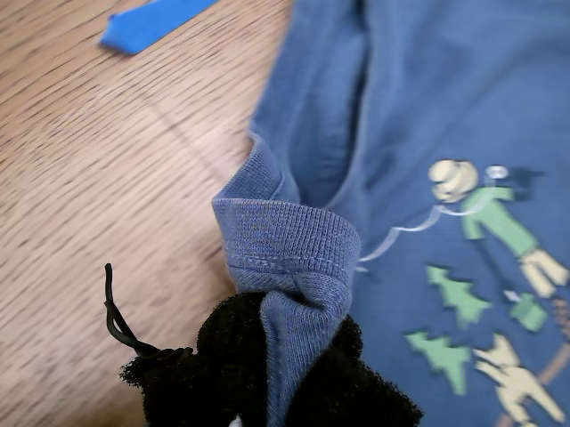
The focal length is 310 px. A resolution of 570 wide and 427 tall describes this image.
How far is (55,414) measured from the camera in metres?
0.10

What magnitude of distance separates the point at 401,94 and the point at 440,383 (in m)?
0.13

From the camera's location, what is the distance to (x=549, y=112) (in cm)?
16.4

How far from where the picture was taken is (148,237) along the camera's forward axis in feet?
0.39

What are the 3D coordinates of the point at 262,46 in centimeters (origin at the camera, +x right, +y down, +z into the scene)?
(-1.2, -7.9, 15.0)

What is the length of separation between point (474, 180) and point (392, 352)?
0.290ft

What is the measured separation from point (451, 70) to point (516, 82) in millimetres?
38

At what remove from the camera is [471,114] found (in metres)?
0.16

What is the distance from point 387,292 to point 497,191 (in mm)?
75

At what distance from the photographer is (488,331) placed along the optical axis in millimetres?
129

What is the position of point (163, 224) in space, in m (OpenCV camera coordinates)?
(-0.049, 0.006, 0.121)

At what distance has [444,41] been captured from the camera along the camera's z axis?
16.4cm

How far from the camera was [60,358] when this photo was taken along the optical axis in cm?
10.3

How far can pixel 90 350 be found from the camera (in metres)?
0.11

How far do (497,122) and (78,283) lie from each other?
200mm

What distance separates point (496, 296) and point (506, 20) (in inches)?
6.12

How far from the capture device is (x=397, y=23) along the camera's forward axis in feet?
0.52

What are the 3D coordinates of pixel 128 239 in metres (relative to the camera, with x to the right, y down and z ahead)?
(-0.060, 0.011, 0.118)

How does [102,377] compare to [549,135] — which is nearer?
[102,377]

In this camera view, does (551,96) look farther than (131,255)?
Yes
